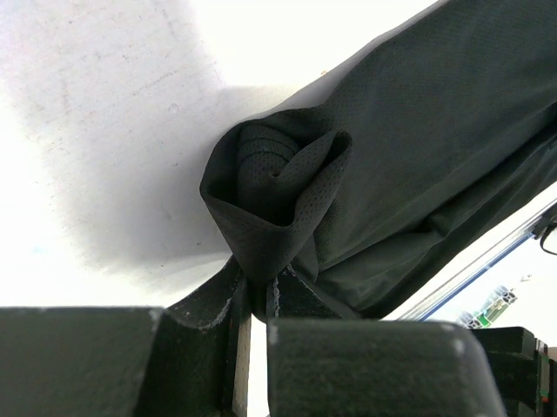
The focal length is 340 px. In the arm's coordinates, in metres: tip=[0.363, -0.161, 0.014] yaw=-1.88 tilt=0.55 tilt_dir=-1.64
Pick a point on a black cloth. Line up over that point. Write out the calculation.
Black cloth: pixel (362, 188)
Where the gripper would land: (257, 241)
Gap right in the picture ~ 0.049 m
Gap up in the picture ~ 0.017 m
Picture right, in the arm's axes = (cos(yaw), sin(yaw)) = (cos(-1.88), sin(-1.88)) = (-0.304, -0.953)
Picture up, in the arm's axes = (-sin(yaw), cos(yaw)) = (0.953, -0.304)
Move = gap right * picture right + gap up * picture up = 0.049 * (-0.304, -0.953) + 0.017 * (0.953, -0.304) = (0.001, -0.052) m
Goal = tip + move = (0.363, -0.161) + (0.001, -0.052) = (0.364, -0.213) m
Distance to move = sqrt(0.001**2 + (-0.052)**2) = 0.052 m
Lined up before the move (within 0.02 m)? 0.052 >= 0.02, so no
